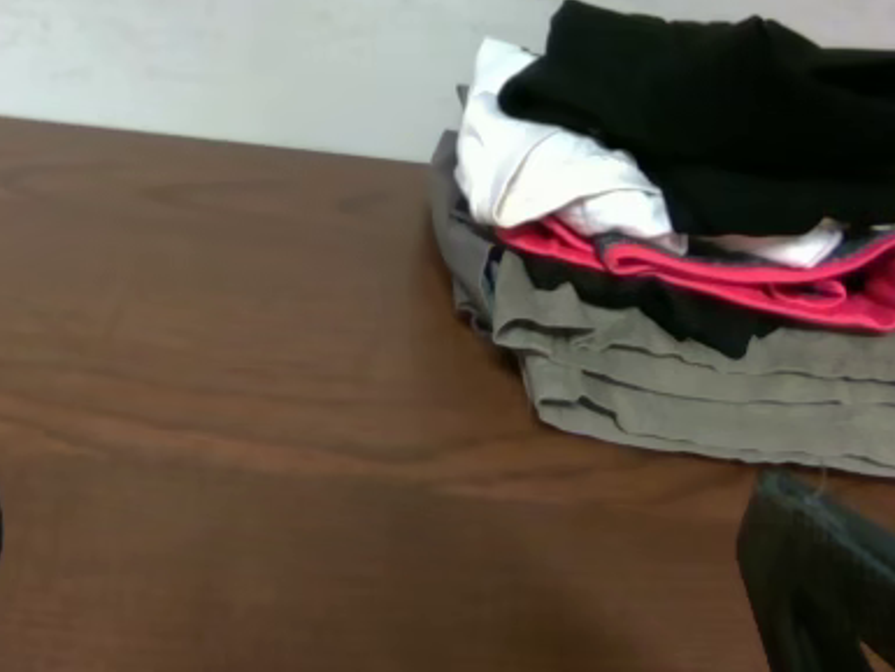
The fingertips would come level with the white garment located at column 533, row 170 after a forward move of 11.0 inches.
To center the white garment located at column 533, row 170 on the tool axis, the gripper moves 3.1 inches to the right and 1.8 inches down.
